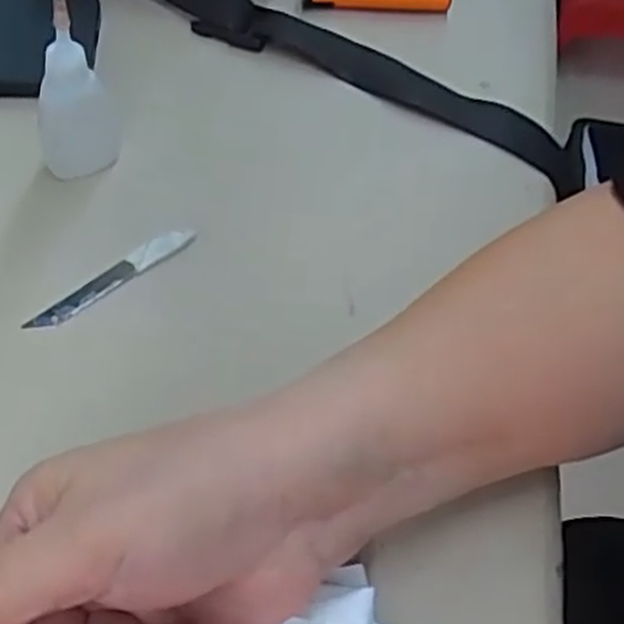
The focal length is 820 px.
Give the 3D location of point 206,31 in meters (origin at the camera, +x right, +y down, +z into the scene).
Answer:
(-0.057, -0.151, 0.427)

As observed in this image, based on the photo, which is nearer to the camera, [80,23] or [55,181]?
[55,181]

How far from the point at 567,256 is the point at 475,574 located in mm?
110

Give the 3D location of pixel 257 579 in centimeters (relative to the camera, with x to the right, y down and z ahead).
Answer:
(-1.5, 7.2, 22.2)

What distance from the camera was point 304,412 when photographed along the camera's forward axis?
8.97 inches

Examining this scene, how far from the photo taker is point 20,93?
0.39 m

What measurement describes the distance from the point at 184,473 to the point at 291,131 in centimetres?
22.8

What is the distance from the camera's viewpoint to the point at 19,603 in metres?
0.20

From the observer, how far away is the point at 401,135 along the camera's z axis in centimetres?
39.5

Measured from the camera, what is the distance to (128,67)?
41.0cm

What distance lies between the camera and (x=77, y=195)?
0.37 meters

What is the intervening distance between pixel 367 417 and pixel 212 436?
0.05m

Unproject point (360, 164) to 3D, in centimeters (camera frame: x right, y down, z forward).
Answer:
(2.2, -7.2, 39.8)

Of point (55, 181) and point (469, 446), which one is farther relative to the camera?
point (55, 181)

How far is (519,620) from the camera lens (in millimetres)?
280

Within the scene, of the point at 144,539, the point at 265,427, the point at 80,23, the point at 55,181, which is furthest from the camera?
the point at 80,23

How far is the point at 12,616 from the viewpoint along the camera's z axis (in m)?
0.20

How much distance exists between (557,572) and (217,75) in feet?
0.90

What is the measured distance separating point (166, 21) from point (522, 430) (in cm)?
29.7

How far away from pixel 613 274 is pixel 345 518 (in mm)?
122

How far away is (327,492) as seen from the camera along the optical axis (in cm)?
22.3

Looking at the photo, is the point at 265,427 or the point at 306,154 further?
the point at 306,154

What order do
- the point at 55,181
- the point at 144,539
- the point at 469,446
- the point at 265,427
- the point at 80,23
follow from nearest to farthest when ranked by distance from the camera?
1. the point at 144,539
2. the point at 265,427
3. the point at 469,446
4. the point at 55,181
5. the point at 80,23
